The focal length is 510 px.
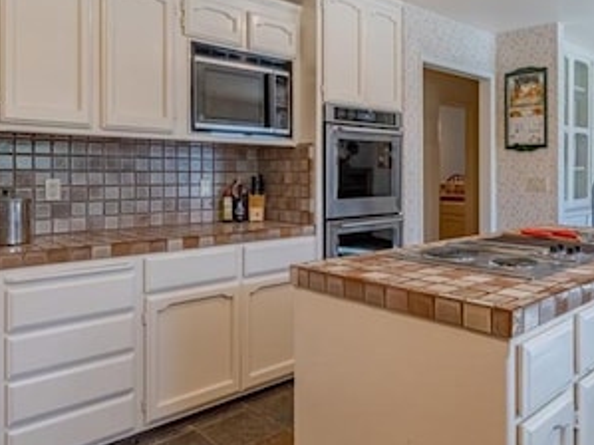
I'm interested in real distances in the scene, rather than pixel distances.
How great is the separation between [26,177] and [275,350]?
1.46 meters

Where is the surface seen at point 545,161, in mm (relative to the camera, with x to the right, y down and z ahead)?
(1996, -485, 3785)

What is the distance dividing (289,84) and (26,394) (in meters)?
1.89

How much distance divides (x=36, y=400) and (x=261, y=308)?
3.23 ft

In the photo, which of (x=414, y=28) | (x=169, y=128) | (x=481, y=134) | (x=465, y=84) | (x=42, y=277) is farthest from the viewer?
(x=465, y=84)

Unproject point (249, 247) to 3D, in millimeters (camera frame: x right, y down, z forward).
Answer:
(-207, 110, 2652)

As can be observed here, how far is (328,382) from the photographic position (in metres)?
1.44

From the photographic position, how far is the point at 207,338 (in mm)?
2556

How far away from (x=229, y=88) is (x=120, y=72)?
55 cm

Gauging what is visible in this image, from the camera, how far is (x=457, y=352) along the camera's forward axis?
1083mm

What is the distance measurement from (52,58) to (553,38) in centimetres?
342

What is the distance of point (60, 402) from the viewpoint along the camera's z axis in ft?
7.29

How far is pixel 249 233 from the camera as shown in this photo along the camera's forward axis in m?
2.65

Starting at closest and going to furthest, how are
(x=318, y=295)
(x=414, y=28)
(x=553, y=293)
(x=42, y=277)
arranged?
(x=553, y=293) → (x=318, y=295) → (x=42, y=277) → (x=414, y=28)

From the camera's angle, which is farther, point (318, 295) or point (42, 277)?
point (42, 277)

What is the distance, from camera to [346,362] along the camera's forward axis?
4.50 ft

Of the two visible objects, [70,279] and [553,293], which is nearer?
[553,293]

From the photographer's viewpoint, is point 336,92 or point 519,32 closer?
point 336,92

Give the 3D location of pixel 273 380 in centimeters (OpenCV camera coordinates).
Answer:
(-9, 81, 282)

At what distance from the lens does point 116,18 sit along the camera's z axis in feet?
7.81

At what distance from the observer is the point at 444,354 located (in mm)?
1117

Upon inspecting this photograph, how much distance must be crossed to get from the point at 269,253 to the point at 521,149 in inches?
96.2

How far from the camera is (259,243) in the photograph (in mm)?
2684
